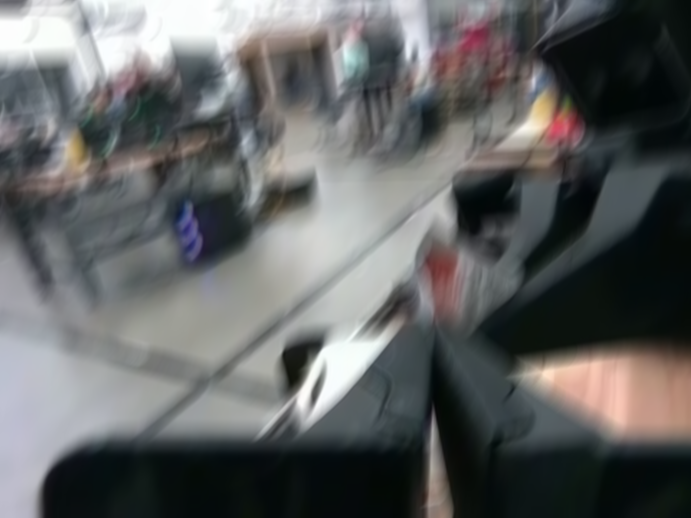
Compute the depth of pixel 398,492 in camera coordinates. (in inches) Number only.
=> 1.4
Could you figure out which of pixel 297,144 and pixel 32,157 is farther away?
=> pixel 297,144
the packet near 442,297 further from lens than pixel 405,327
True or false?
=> True.
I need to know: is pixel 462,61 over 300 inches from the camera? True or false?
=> False.
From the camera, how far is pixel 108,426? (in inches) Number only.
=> 74.4
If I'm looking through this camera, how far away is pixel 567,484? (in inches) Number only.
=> 1.7
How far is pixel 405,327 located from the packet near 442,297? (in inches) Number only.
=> 1.4
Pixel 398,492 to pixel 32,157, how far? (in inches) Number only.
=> 118.5
